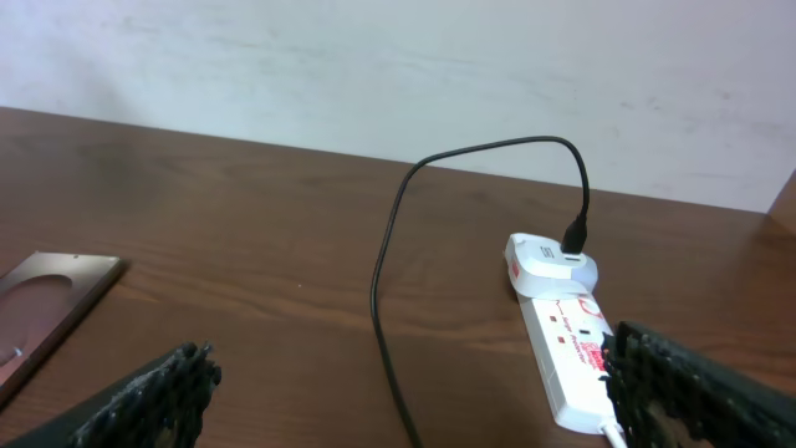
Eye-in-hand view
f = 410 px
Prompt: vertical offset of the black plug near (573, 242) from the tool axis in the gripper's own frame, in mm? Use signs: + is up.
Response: -87

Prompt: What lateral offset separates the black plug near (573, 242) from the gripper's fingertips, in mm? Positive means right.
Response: +151

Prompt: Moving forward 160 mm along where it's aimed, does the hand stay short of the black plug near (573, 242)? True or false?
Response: true

